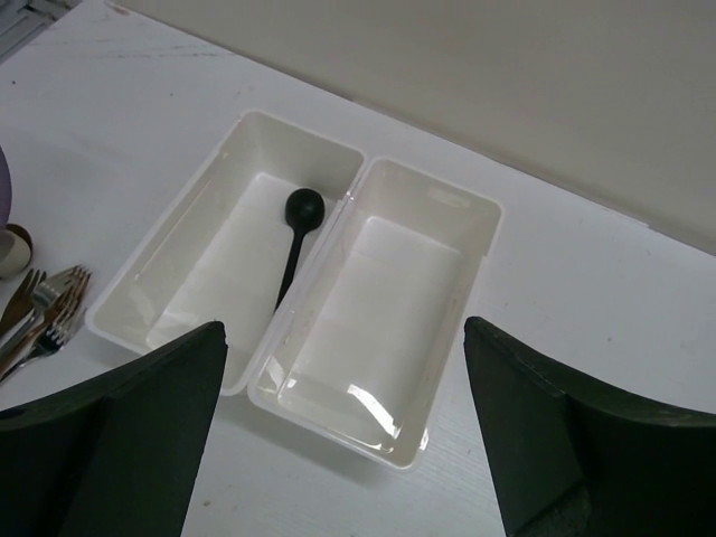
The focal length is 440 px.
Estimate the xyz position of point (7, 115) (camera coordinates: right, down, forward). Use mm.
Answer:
(-437, -193, 541)

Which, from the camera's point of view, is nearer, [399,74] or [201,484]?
[201,484]

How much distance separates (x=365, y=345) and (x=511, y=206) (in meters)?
0.26

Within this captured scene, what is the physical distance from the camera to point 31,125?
1.764 ft

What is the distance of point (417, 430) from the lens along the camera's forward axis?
1.150 feet

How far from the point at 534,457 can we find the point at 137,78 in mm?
666

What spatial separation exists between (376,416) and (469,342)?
0.30 metres

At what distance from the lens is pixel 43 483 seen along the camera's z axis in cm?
6.4

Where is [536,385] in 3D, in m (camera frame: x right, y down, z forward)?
(0.035, 0.023, 0.088)

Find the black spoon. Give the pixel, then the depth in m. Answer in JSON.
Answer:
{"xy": [300, 218], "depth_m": 0.484}

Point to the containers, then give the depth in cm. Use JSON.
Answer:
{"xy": [241, 123], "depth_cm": 45.3}

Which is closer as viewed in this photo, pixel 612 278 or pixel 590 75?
pixel 590 75

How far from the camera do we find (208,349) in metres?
0.13

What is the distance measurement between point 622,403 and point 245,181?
1.586 feet

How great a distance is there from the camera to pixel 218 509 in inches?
14.90

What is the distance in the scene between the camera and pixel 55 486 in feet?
0.22

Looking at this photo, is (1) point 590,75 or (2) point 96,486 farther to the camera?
(1) point 590,75

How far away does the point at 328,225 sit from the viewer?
0.40 m

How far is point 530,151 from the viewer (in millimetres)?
549
